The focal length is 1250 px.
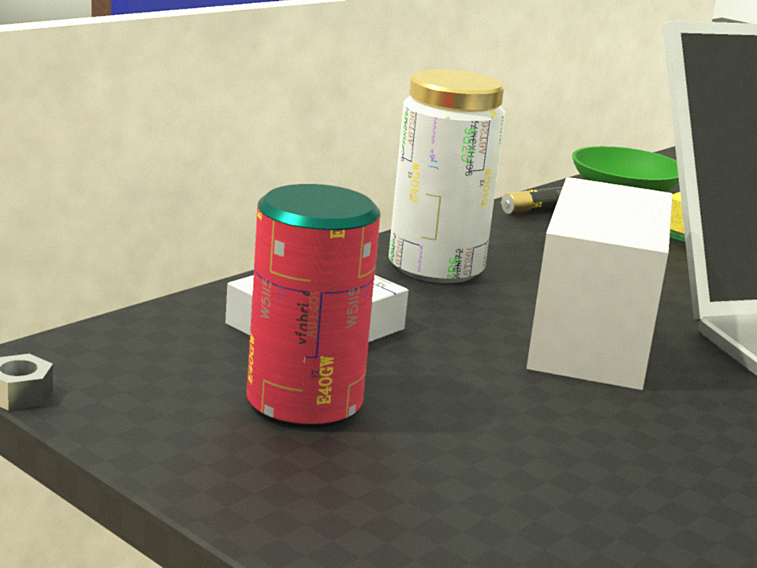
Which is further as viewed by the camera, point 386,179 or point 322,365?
point 386,179

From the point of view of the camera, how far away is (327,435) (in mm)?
684

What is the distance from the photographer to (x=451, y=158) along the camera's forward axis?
0.867 metres

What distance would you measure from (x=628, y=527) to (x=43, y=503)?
73.7cm

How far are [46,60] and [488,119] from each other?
15.97 inches

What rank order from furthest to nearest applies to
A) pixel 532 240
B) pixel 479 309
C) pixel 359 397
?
pixel 532 240 > pixel 479 309 > pixel 359 397

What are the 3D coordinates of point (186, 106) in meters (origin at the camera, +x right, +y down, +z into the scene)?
(-0.181, -0.168, 1.181)

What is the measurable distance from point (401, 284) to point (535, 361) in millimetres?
151

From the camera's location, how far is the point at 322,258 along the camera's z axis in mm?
647

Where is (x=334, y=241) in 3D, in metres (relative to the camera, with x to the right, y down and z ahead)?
(-0.023, -0.022, 0.645)

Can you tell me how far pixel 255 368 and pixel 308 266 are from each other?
0.244 feet

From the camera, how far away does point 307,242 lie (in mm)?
644

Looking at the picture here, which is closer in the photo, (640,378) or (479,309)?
(640,378)

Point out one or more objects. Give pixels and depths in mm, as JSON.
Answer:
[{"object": "can", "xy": [311, 304], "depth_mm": 657}, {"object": "box", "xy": [601, 283], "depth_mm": 753}]

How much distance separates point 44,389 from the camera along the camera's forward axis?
2.246 feet

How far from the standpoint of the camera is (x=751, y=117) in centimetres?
89.4

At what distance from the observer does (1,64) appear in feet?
3.340

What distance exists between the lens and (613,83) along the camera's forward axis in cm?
176.4
